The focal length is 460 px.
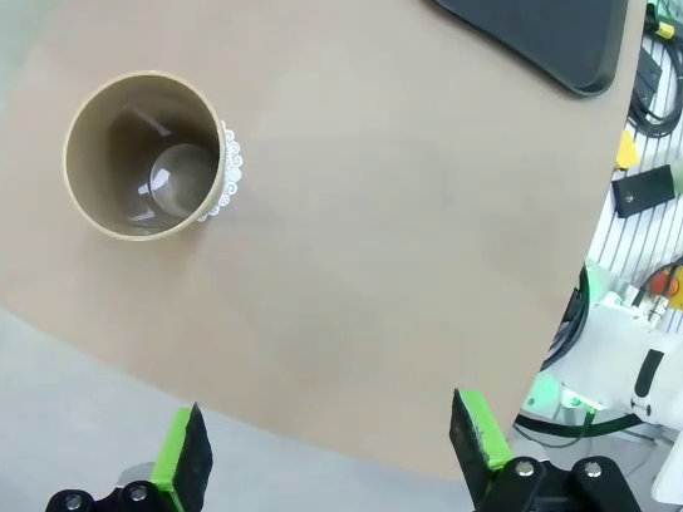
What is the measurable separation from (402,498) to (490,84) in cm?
131.7

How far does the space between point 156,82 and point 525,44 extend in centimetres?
36.7

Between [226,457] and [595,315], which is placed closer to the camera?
[595,315]

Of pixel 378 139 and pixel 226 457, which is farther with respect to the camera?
pixel 226 457

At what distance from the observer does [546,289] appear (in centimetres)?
43.3

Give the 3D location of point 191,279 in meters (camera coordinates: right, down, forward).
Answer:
(-0.123, 0.019, 0.361)

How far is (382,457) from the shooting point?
1.341 ft

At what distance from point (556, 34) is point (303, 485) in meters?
1.289

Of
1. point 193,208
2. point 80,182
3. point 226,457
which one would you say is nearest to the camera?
point 80,182

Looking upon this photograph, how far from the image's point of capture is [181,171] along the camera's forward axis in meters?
0.355

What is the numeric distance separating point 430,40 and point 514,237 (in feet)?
0.673

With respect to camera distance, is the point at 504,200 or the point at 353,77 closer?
the point at 353,77

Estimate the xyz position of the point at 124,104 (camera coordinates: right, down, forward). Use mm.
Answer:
(-121, -85, 227)

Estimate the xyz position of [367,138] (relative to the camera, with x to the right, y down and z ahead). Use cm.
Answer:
(2.2, -10.1, 38.5)

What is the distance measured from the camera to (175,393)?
36.5 cm

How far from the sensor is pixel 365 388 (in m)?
0.399

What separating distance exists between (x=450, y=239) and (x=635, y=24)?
40.1 centimetres

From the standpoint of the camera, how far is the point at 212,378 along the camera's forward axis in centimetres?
37.0

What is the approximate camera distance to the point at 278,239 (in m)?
0.374

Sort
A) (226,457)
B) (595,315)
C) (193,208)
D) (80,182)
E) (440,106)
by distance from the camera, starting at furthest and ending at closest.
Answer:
(226,457) → (595,315) → (440,106) → (193,208) → (80,182)

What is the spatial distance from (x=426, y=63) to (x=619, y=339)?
1.346 feet

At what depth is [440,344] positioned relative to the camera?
412 millimetres

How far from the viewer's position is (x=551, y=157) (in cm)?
42.7
